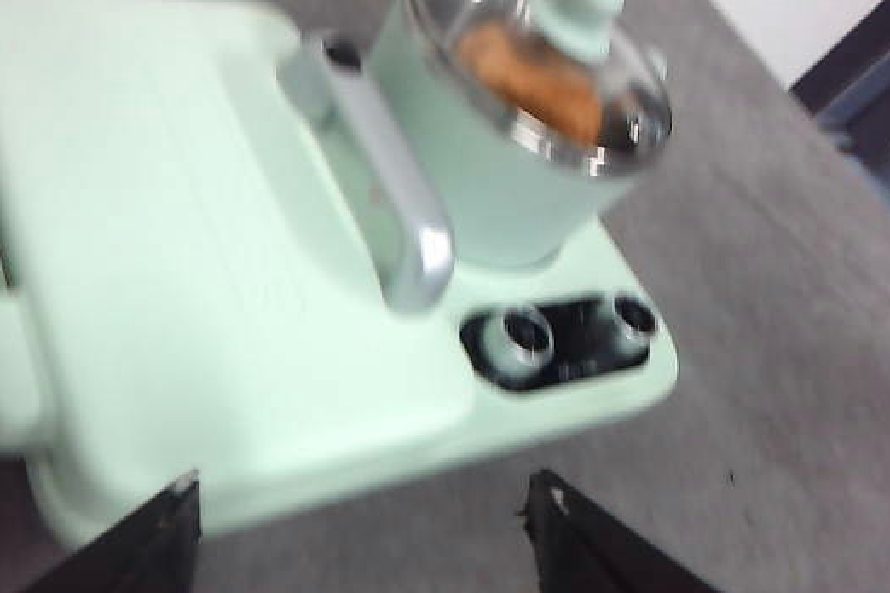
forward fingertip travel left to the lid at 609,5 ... 28.9 cm
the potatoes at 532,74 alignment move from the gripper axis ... right 8.2 cm and up 4.7 cm
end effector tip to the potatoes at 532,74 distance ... 31.4 cm
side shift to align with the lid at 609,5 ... right 11.3 cm
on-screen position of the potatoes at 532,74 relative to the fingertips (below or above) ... above
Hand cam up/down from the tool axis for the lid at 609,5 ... up
